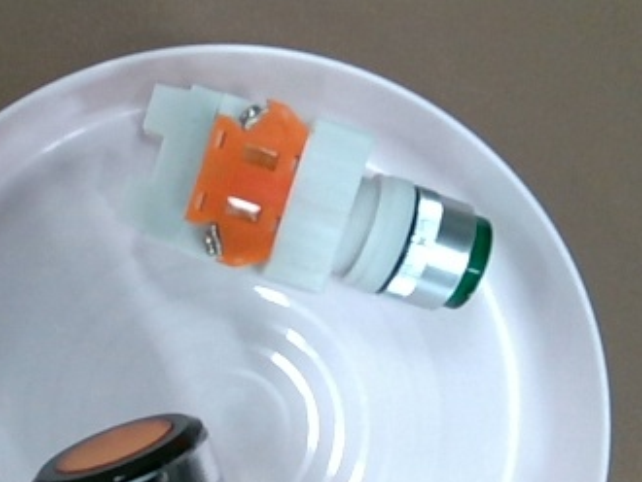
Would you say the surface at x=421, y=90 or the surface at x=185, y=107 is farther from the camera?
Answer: The surface at x=421, y=90.
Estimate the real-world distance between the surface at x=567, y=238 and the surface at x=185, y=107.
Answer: About 4.1 inches.
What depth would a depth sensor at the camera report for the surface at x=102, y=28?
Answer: About 7.2 inches.
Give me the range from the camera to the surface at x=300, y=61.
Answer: About 6.8 inches.
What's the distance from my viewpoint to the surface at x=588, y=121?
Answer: About 8.1 inches.
